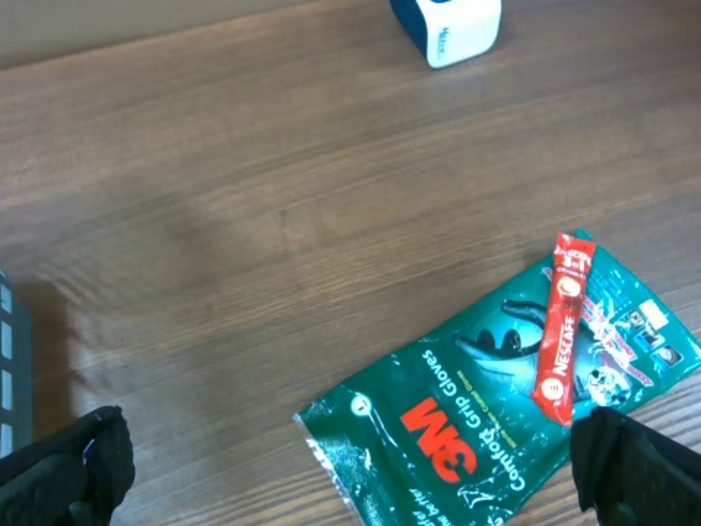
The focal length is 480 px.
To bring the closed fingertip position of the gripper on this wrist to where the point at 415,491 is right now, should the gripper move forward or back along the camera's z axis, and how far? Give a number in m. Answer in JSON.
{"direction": "forward", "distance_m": 0.217}

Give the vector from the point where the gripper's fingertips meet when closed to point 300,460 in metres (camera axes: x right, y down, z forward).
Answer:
(-0.037, 0.109, 0.246)

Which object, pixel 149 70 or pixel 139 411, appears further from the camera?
pixel 149 70

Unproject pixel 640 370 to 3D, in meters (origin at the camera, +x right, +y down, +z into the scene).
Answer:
(0.220, 0.081, 0.353)

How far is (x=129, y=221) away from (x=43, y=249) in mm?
77

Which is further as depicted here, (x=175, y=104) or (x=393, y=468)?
(x=175, y=104)

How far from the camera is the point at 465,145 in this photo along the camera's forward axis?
46.9 cm

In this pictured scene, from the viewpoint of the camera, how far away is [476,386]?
346 mm

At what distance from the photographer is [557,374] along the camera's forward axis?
34.5 cm

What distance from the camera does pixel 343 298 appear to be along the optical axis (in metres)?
0.397

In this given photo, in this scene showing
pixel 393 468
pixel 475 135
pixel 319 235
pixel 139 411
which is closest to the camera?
pixel 393 468

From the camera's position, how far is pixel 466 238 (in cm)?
42.1

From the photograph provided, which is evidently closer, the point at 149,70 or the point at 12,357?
the point at 12,357

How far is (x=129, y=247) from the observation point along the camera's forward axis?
423mm

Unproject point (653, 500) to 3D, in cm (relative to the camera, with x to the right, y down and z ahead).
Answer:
(4.9, 3.8, 7.5)

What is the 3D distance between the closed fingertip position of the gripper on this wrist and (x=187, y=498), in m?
0.294

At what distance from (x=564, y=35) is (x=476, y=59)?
0.374 ft

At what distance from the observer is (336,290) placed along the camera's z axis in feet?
1.315

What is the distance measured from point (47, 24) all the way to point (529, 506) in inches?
25.43

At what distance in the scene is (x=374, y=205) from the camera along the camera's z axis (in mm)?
438

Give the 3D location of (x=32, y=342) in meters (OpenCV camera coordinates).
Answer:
(-0.257, 0.064, 0.384)

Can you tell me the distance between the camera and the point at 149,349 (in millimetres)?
381

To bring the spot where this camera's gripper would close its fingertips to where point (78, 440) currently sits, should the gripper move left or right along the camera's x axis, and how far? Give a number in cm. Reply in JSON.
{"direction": "left", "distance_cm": 4.6}

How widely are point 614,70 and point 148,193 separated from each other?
1.664 ft

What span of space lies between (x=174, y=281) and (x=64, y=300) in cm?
9.2

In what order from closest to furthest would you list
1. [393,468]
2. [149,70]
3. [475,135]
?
[393,468] → [475,135] → [149,70]

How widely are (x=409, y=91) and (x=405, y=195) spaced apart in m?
0.134
